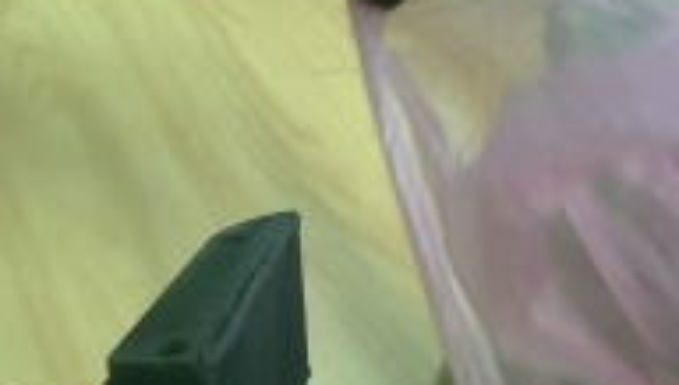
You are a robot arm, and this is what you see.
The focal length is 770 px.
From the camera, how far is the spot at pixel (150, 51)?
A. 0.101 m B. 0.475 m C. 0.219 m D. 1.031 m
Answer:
B
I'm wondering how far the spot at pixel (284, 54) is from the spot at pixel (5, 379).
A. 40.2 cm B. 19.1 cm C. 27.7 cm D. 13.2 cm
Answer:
C
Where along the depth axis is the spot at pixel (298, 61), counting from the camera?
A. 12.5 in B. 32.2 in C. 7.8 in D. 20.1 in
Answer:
D
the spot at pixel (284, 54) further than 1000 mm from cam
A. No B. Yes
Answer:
A
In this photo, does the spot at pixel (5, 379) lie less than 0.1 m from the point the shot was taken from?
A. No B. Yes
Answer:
A
